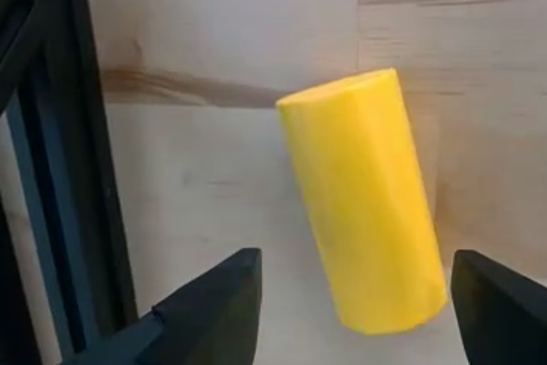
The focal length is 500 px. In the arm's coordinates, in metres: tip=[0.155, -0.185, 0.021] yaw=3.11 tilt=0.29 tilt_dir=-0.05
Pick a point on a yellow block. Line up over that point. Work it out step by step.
Yellow block: pixel (344, 117)
Where the gripper would land: (374, 252)
Gap right in the picture ≈ -0.008 m
Gap up in the picture ≈ 0.032 m
Picture right, in the arm's axes = (cos(yaw), sin(yaw)) = (cos(3.11), sin(3.11)) = (-1.000, 0.032)
Picture up, in the arm's axes = (-sin(yaw), cos(yaw)) = (-0.032, -1.000)
Move = gap right × picture right + gap up × picture up = -0.008 × (-1.000, 0.032) + 0.032 × (-0.032, -1.000) = (0.007, -0.032) m
Target = tip + move = (0.155, -0.185) + (0.007, -0.032) = (0.162, -0.217) m
Length of the move = √(0.007² + (-0.032)²) = 0.033 m
Already lined up (within 0.02 m)? 0.033 ≥ 0.02, so no
